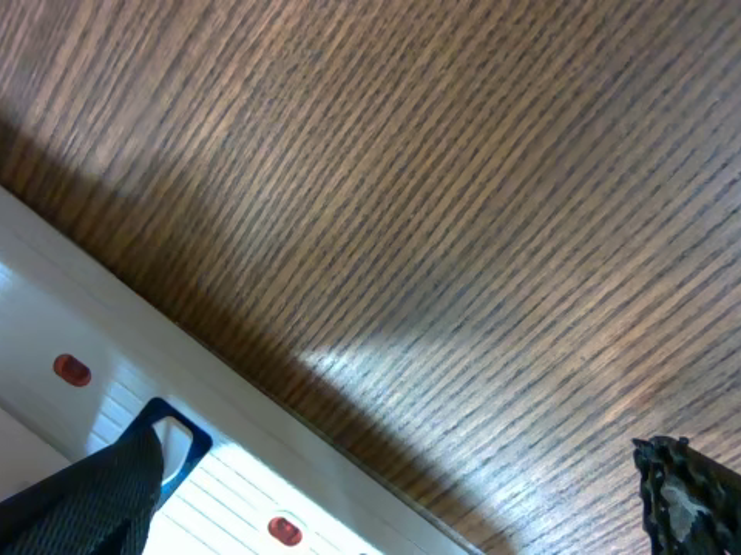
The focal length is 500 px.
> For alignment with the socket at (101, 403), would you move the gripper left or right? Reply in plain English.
The socket at (101, 403)? left.
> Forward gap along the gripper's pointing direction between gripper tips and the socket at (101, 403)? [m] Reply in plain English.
About 0.008 meters, forward only.
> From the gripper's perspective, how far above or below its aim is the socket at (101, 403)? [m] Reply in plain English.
Jog 0.006 meters up.
